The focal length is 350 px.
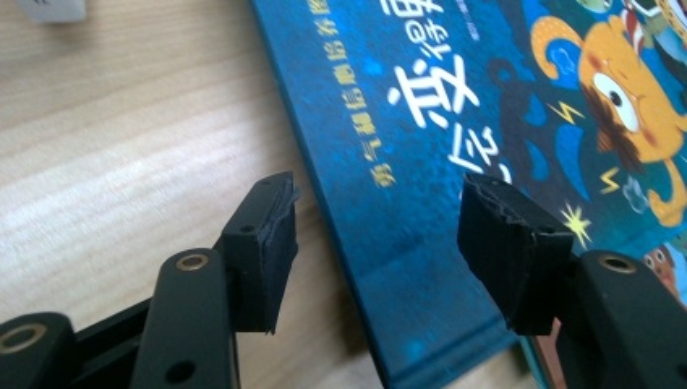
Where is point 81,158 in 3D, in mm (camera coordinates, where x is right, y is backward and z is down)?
(-84, -111, -12)

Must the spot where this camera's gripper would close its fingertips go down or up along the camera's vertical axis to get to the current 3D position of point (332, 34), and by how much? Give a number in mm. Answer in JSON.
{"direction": "up", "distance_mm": 57}

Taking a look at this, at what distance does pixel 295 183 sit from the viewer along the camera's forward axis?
136 mm

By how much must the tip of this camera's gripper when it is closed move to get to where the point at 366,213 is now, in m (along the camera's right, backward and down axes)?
(-0.003, 0.007, 0.004)

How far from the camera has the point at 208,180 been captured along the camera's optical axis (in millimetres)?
124

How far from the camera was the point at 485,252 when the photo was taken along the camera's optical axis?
8.5cm

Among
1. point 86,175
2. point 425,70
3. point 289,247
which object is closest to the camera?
point 289,247

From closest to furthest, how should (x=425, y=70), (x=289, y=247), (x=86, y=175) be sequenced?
(x=289, y=247) → (x=86, y=175) → (x=425, y=70)

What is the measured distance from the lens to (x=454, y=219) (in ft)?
0.386

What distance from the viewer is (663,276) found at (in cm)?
16.1

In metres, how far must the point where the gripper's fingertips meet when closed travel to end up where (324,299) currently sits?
0.043

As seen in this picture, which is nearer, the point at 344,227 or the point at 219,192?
the point at 344,227

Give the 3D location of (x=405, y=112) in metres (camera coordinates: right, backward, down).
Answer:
(0.022, -0.123, -0.029)

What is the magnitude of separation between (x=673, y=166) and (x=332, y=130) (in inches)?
7.61

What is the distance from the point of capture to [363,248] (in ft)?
0.335

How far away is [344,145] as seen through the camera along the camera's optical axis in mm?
110

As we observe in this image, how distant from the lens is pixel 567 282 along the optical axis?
0.220 ft

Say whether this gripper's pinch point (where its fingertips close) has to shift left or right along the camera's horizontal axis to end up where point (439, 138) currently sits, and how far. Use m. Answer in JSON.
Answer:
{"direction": "right", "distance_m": 0.025}

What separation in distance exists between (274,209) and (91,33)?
0.338ft

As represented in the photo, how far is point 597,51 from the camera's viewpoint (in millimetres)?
186

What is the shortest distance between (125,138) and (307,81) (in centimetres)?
6.4

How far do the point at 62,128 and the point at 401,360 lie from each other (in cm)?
12.6

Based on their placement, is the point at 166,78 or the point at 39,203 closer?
the point at 39,203

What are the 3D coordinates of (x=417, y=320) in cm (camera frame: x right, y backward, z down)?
(2.1, -10.2, 3.6)

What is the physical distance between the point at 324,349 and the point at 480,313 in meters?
0.054

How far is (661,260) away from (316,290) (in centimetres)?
16.3
